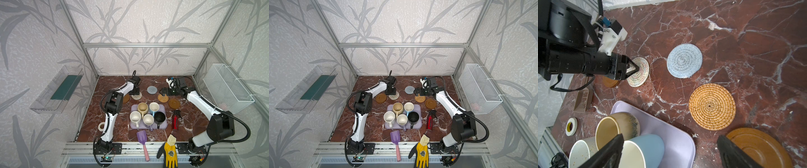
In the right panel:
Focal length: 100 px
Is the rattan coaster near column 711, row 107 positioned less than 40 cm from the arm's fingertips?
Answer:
Yep
